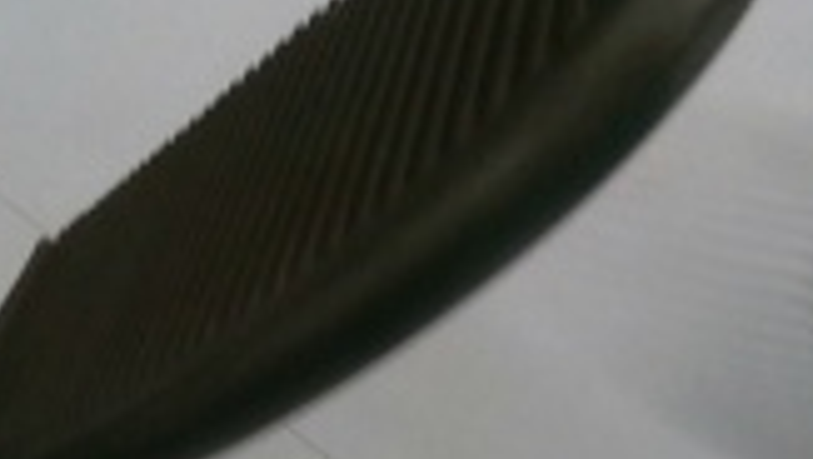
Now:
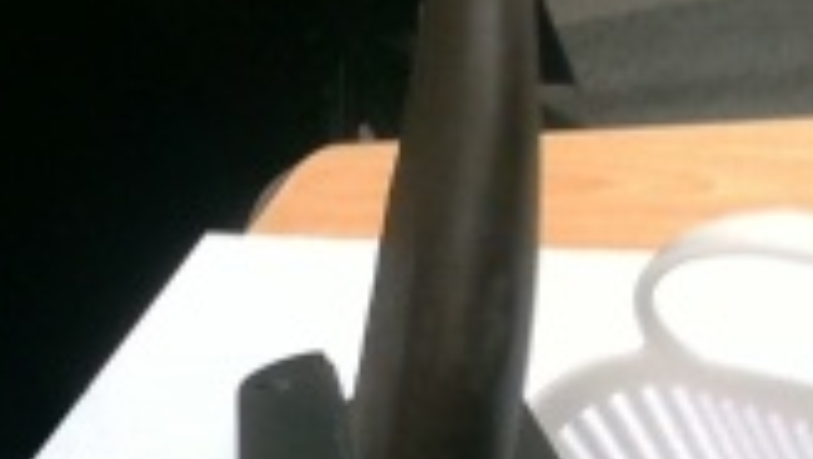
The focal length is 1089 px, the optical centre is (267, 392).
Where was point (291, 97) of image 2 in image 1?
out of view
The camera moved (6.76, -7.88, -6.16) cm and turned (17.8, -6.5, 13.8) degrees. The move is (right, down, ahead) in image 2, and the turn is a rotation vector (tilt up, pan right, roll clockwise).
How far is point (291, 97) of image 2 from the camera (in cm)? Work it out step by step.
In image 1: out of view, so can't triangulate
Depth by eye ≈ 159.5 cm
